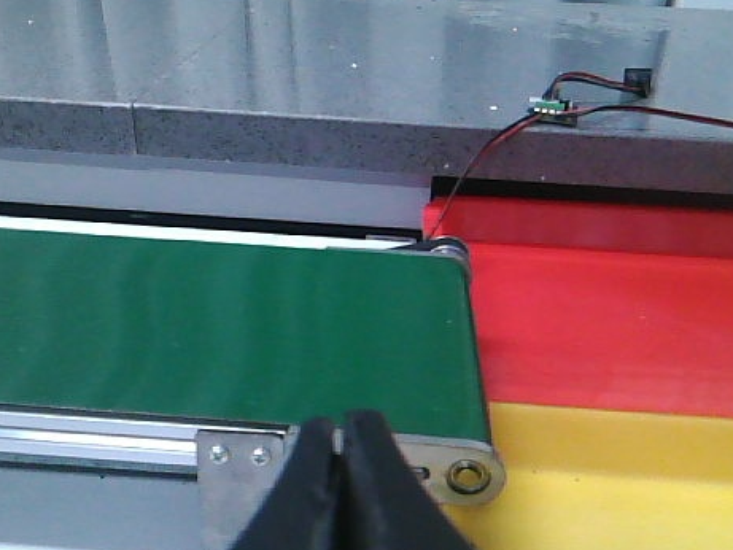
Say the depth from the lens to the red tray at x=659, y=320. 50.9 cm.
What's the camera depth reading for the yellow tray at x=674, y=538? 34.5 cm.
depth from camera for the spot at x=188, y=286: 38.0 cm.
